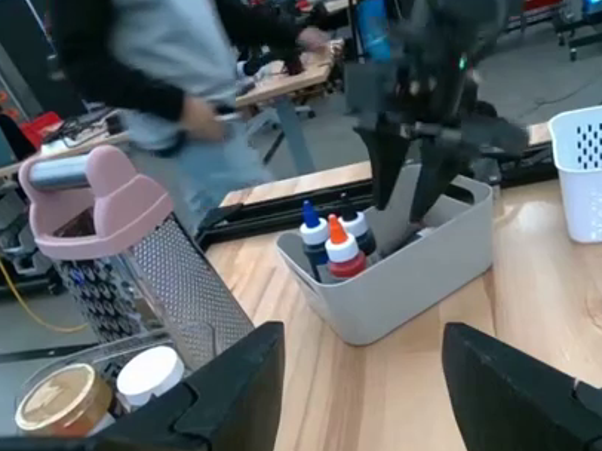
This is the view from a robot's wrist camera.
> Is my end effector aligned on the bottle located at 346,258 inside 3.4 cm? Answer yes or no.
No.
> Which way is the grater located at 146,287 from the gripper, left or right?
Left.
> Please estimate how far the small grey bin located at 366,304 lies ahead of the gripper tips along its pointing axis.
27.9 cm.
> Along the gripper's pointing direction, how far is the fingertip plane from the grater located at 146,287?
24.8 cm.
